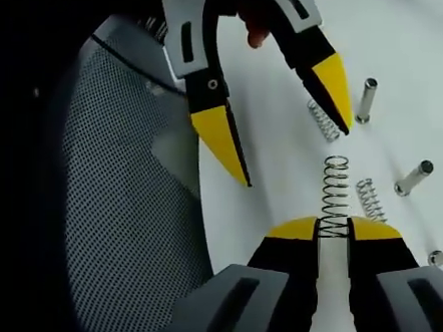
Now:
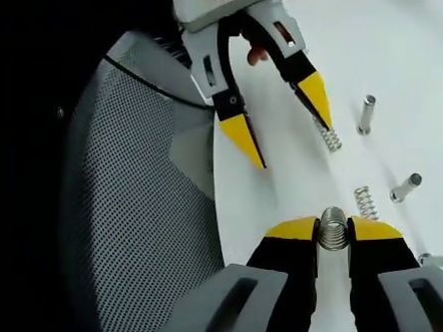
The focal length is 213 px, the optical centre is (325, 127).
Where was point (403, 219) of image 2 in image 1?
[409, 213]
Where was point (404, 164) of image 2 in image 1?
[408, 153]
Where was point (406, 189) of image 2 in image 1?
[413, 179]
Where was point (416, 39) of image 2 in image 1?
[412, 29]
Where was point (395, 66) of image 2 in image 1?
[393, 55]
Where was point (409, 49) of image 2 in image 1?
[406, 39]
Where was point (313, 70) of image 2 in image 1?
moved
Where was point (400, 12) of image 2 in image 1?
[395, 4]
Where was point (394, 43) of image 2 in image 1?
[390, 33]
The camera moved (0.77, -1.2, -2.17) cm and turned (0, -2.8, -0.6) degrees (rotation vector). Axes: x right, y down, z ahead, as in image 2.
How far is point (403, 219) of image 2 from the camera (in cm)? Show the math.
Same point in image 1: (409, 213)
Lens distortion: too large to triangulate
Depth by eye ≈ 19.6 cm
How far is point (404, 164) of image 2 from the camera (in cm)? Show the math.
Same point in image 1: (408, 153)
Lens distortion: too large to triangulate
Depth by eye ≈ 22.9 cm
